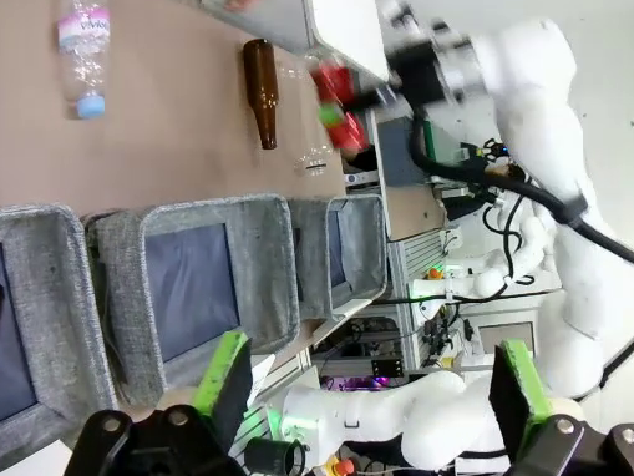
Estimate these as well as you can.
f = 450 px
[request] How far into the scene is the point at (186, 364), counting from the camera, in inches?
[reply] Estimated at 21.9 in.
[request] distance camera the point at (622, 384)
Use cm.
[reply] 293.5 cm.
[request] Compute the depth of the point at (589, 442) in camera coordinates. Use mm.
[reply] Close to 85 mm.
